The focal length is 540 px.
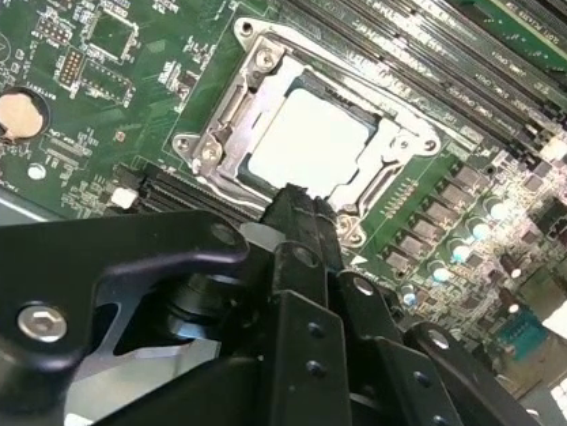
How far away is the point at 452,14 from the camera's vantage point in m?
0.217

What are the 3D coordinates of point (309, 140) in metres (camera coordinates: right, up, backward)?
(0.011, 0.030, -0.234)

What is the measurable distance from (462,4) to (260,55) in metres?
0.080

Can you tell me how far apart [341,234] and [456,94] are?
0.261 ft

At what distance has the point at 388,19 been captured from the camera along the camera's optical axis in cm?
21.8

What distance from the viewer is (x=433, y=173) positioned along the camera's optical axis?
25.0 centimetres

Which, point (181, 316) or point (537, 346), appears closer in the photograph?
point (181, 316)

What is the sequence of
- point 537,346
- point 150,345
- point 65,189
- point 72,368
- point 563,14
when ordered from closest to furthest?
point 72,368 → point 150,345 → point 563,14 → point 65,189 → point 537,346

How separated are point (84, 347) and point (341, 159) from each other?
0.599ft

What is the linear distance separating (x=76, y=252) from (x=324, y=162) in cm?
16.6

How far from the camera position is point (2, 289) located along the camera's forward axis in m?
0.069

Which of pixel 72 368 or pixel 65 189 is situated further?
pixel 65 189

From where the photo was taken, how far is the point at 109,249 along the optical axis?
88mm

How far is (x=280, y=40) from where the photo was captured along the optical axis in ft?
0.714

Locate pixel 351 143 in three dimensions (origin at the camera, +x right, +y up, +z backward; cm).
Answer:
(2.9, 2.9, -23.6)

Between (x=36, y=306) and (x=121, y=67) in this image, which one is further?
(x=121, y=67)

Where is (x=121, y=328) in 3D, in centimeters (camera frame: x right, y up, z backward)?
(-2.9, -2.0, -9.3)

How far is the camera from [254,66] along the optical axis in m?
0.222

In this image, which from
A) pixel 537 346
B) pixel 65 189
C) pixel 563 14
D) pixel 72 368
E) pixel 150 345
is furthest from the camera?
pixel 537 346

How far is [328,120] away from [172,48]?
7.0cm

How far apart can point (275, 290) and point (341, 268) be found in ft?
0.108

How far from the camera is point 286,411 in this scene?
6.9 centimetres

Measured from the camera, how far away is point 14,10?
21.4 cm
